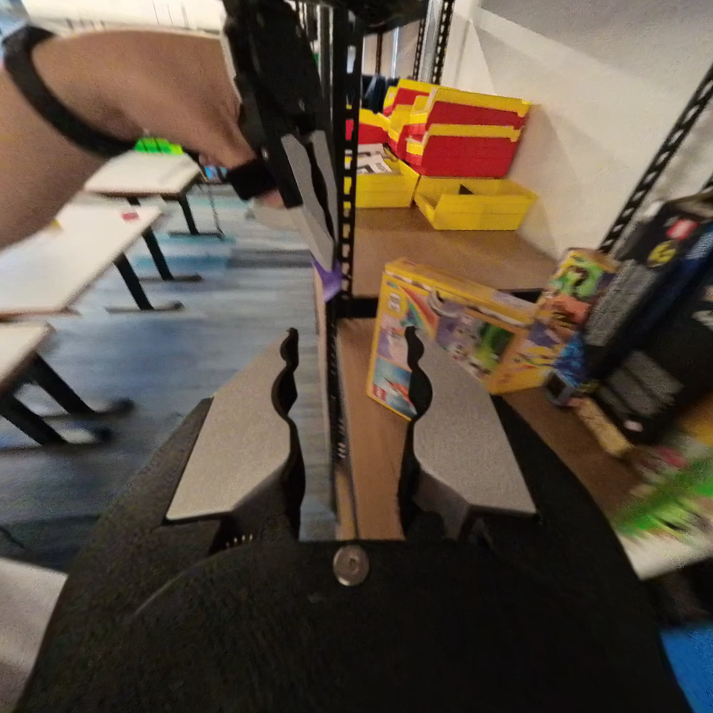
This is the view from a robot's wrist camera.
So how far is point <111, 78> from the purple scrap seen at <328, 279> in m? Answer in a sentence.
The purple scrap seen at <328, 279> lies at a distance from point <111, 78> of about 0.179 metres.

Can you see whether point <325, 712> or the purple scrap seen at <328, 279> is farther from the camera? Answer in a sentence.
Of point <325, 712> and the purple scrap seen at <328, 279>, the one sitting further away is the purple scrap seen at <328, 279>.

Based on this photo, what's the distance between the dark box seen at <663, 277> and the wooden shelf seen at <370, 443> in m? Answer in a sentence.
The segment joining the dark box seen at <663, 277> and the wooden shelf seen at <370, 443> has a length of 0.344 metres.

